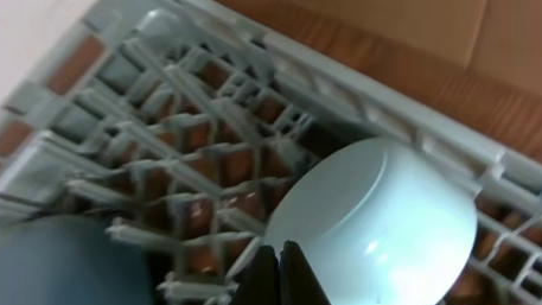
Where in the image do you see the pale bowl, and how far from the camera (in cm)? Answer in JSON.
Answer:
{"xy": [376, 239], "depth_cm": 17.2}

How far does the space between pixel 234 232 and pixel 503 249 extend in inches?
7.53

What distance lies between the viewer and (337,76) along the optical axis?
233mm

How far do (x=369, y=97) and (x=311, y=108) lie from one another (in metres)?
0.083

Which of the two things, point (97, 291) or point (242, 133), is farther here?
point (242, 133)

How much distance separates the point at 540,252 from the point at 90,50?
37.8cm

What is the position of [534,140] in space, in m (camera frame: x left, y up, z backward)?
(-0.195, 0.009, -0.283)

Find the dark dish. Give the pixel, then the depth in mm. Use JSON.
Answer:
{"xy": [37, 286], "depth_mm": 231}

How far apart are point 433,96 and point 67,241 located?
29.3cm

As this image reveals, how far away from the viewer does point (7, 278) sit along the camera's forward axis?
247 millimetres

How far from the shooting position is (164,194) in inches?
13.34

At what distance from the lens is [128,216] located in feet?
1.108

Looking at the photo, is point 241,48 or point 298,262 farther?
point 241,48

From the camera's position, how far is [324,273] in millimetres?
176

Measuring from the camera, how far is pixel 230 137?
0.338m

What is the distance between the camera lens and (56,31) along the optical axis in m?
0.443

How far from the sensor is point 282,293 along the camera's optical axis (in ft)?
0.228

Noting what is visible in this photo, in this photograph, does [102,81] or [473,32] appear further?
[102,81]

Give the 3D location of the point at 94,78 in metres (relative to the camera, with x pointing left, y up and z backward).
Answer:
(0.166, 0.069, -0.357)
